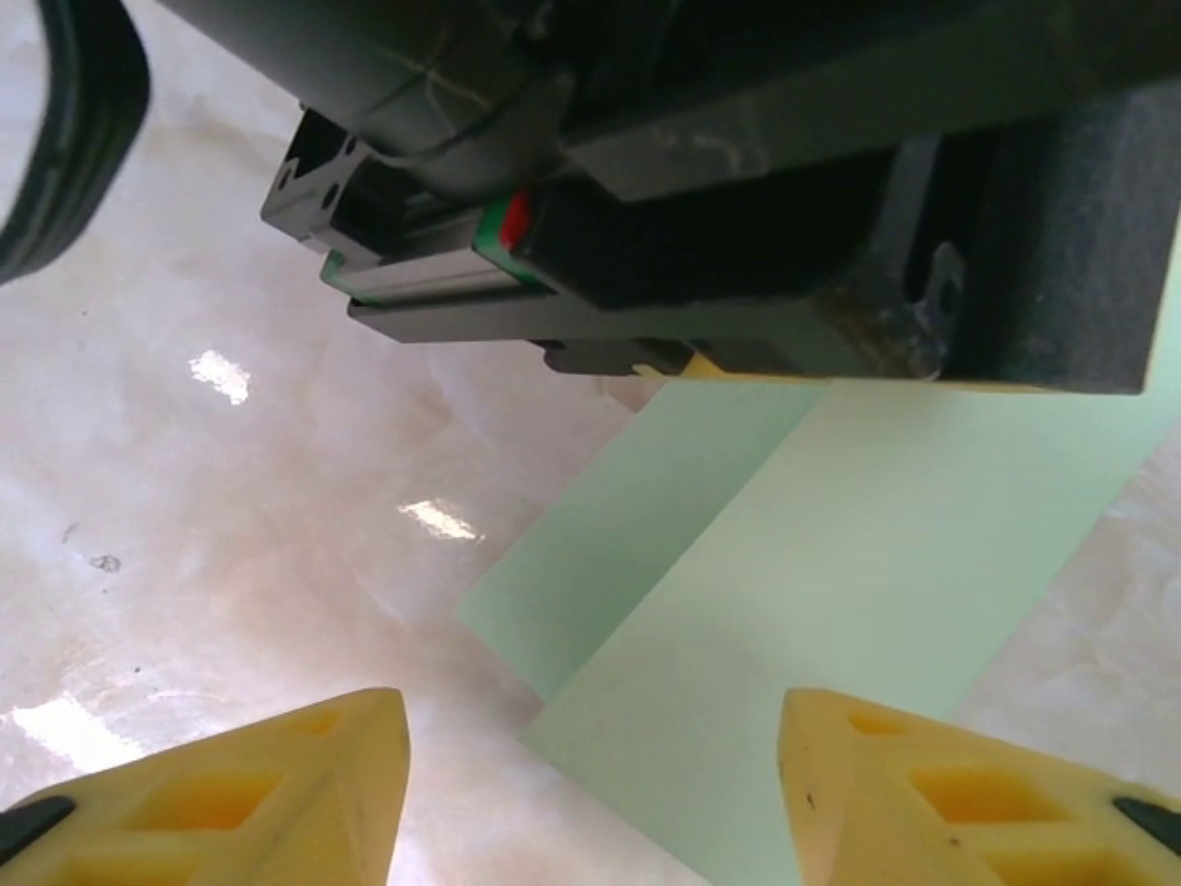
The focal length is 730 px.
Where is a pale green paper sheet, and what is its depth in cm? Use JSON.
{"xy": [912, 517], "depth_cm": 16.6}
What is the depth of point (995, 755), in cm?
7.1
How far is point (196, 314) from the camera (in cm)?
15.4
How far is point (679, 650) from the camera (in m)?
0.15
